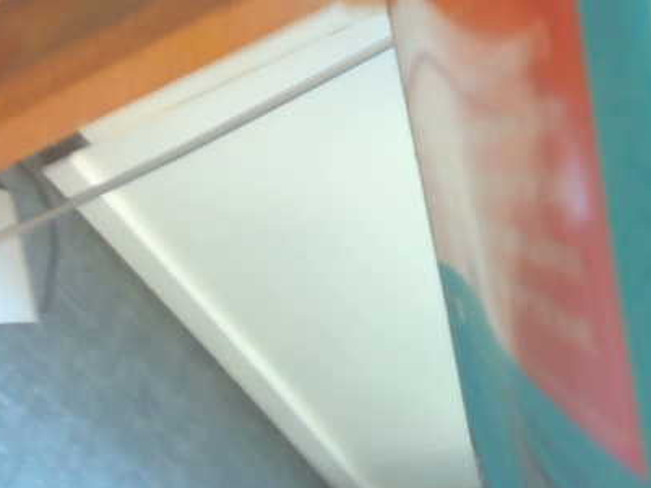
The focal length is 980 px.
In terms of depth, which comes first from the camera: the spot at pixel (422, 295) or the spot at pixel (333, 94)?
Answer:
the spot at pixel (333, 94)
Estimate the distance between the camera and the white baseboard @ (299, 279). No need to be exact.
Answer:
~6 feet
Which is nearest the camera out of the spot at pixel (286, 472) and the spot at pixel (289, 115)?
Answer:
the spot at pixel (289, 115)
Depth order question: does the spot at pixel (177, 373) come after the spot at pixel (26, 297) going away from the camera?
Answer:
yes
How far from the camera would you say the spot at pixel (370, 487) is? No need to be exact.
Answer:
~7 feet
